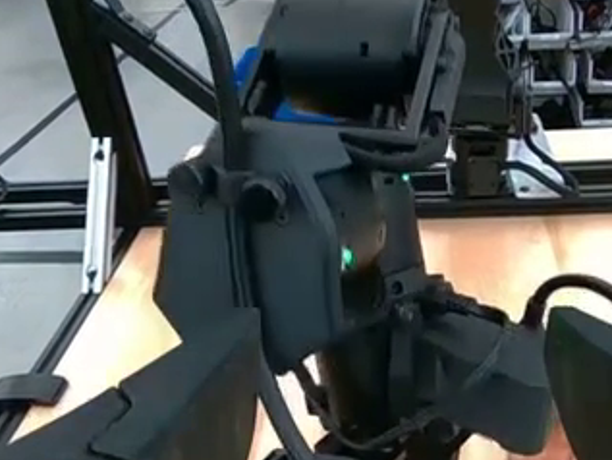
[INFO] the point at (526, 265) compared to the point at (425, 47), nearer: point at (425, 47)
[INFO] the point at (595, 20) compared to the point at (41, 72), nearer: point at (595, 20)
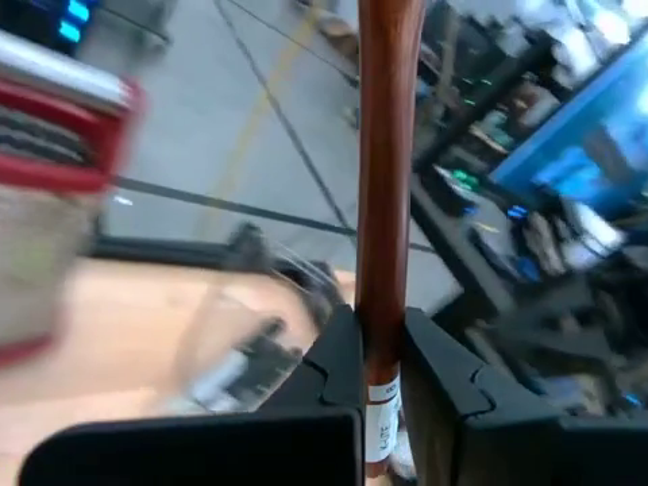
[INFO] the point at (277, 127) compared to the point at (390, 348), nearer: point at (390, 348)
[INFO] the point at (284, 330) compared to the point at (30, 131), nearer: point at (30, 131)
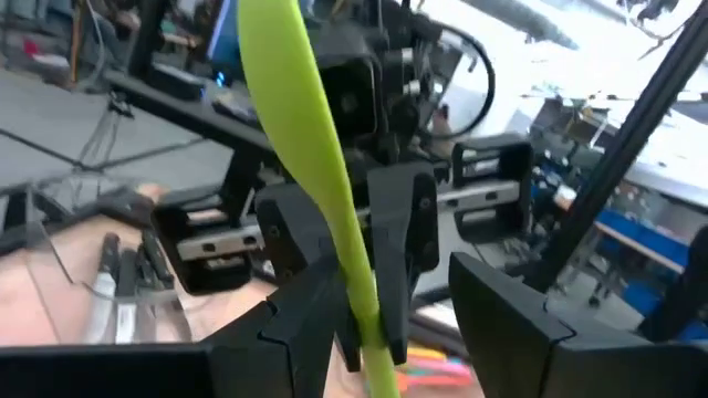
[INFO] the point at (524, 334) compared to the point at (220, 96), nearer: point at (524, 334)
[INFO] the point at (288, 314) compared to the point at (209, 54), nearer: point at (288, 314)
